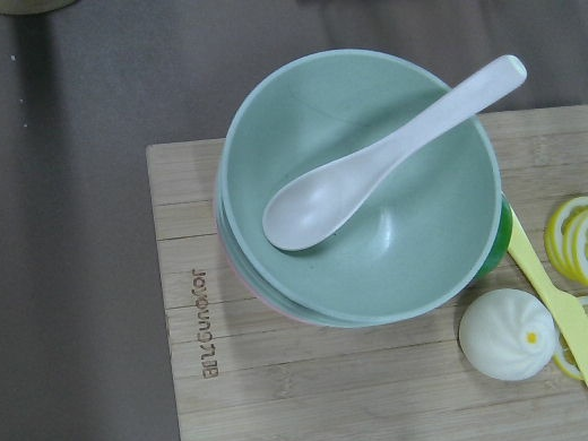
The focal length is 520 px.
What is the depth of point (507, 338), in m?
0.33
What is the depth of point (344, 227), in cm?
29.7
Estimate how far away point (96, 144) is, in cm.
35.1
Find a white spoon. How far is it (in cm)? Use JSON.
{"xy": [318, 202], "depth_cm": 28.3}
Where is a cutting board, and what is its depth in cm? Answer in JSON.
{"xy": [295, 409], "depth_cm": 34.1}
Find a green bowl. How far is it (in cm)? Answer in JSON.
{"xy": [418, 240], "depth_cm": 28.5}
